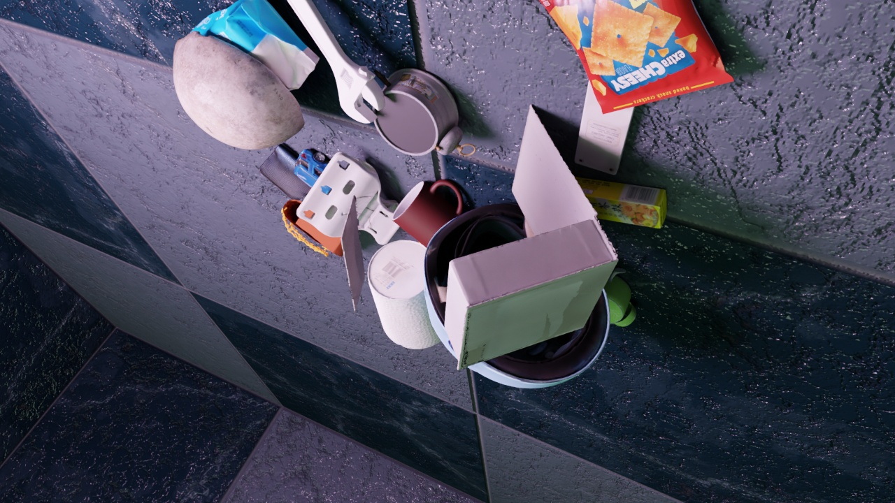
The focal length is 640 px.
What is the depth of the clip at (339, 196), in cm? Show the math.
Edges: (314, 181), (394, 234)
Actual span ≈ 14.6 cm
Span in pixels = √((394 − 314)² + (234 − 181)²) = 96 px
Depth = focal length × actual span ÷ span in pixels = 640 × 14.6 ÷ 96 = 97.3 cm
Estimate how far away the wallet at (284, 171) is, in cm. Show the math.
Edges: (269, 155), (309, 189)
Actual span ≈ 8.9 cm
Span in pixels = √((309 − 269)² + (189 − 155)²) = 52 px
Depth = focal length × actual span ÷ span in pixels = 640 × 8.9 ÷ 52 = 109.5 cm
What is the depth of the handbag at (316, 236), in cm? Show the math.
Edges: (281, 211), (360, 250)
Actual span ≈ 15.2 cm
Span in pixels = √((360 − 281)² + (250 − 211)²) = 88 px
Depth = focal length × actual span ÷ span in pixels = 640 × 15.2 ÷ 88 = 110.5 cm
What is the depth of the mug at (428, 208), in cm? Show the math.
Edges: (403, 230), (455, 182)
Actual span ≈ 10.3 cm
Span in pixels = √((455 − 403)² + (230 − 182)²) = 71 px
Depth = focal length × actual span ÷ span in pixels = 640 × 10.3 ÷ 71 = 92.8 cm
